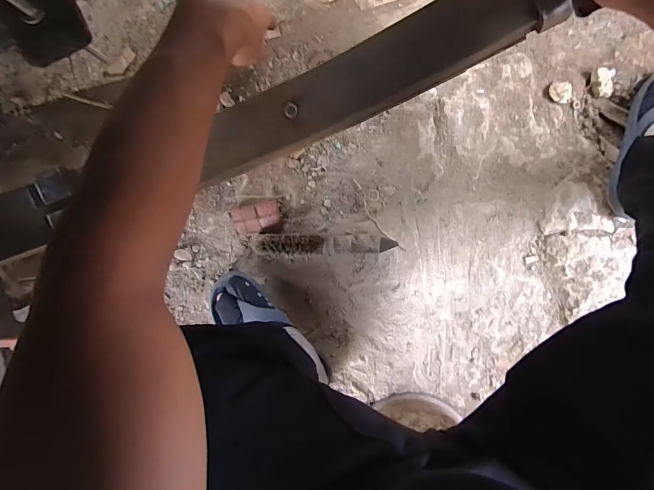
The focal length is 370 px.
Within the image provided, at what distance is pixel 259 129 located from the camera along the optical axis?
0.382 meters

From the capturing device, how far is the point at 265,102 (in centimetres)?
37.7

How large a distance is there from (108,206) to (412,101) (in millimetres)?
527

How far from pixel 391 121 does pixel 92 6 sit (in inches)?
21.47

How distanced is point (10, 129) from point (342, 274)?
24.39 inches

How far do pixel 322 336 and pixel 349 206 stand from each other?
0.238 meters

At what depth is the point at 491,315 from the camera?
64.3 centimetres

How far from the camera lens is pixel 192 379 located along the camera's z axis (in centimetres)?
17.8

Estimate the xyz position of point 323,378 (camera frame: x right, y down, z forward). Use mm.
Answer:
(-6, 214, 585)

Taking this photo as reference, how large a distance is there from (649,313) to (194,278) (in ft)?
1.989

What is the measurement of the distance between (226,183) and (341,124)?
12.00 inches

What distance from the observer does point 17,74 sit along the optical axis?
0.622 meters

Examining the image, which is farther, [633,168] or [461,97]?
[461,97]

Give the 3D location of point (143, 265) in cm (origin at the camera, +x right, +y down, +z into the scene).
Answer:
(-9.3, 1.1, 18.6)

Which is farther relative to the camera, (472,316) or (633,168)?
(472,316)

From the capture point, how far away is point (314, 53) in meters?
0.630

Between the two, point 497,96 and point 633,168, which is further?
point 497,96

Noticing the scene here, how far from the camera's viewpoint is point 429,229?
25.05 inches

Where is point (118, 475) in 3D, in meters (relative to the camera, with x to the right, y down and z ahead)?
(-0.079, 0.088, 0.139)

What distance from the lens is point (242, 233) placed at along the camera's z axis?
0.636 metres

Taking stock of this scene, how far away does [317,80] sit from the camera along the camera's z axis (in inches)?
15.10
